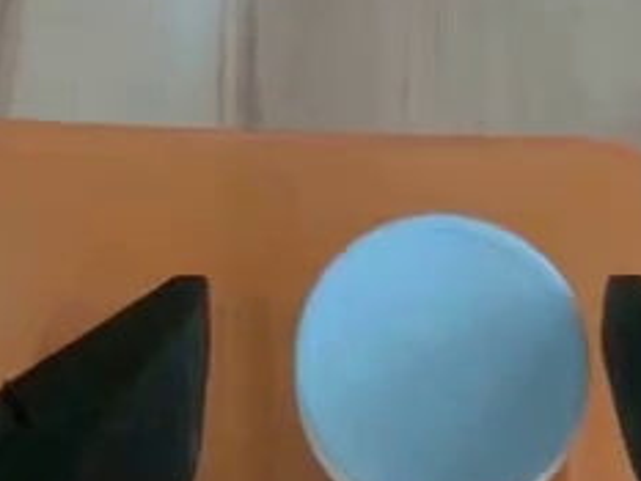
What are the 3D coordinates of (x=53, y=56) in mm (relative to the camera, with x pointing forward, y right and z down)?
(208, -63, -43)

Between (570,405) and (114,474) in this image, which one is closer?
(114,474)

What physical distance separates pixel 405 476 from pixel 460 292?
23mm

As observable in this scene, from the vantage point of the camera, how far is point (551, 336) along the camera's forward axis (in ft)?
0.351

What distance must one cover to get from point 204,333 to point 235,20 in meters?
0.124

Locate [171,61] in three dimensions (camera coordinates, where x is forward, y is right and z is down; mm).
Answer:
(205, -34, -41)

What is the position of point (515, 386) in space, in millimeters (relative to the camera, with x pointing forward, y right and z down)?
(106, 23, 17)

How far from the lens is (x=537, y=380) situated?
0.106 meters

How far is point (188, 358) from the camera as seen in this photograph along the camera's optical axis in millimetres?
91

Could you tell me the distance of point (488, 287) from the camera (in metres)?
0.110

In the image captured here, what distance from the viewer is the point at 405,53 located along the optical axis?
0.200 m

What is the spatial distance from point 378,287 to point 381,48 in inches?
4.07

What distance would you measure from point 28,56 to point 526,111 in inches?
4.55

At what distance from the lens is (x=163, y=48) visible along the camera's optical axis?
20.7 cm

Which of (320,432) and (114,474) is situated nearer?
(114,474)

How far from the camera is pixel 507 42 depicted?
19.9 centimetres

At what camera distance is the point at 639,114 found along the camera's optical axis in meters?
0.191

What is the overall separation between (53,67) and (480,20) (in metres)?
0.099

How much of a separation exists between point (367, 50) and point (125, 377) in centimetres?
13.7

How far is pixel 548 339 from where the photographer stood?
0.107m
